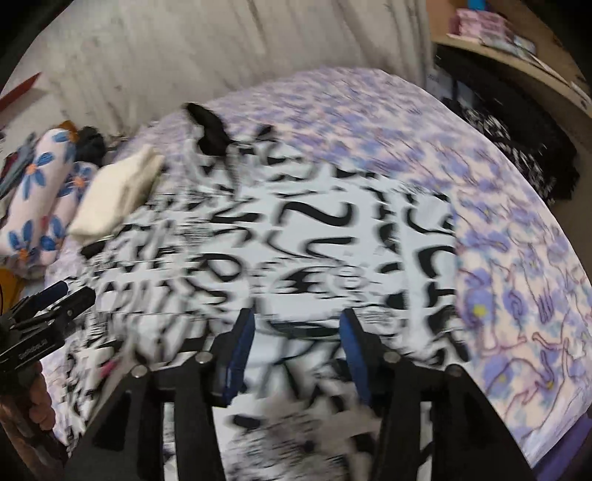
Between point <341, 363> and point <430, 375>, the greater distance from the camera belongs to point <341, 363>.
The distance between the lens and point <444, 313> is 6.9 inches.
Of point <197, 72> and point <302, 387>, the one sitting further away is point <197, 72>.
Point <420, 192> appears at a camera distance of 11.7 inches.
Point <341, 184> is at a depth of 13.6 inches.
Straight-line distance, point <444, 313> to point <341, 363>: 4.2 inches.
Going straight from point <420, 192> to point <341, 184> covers 5.0 inches.
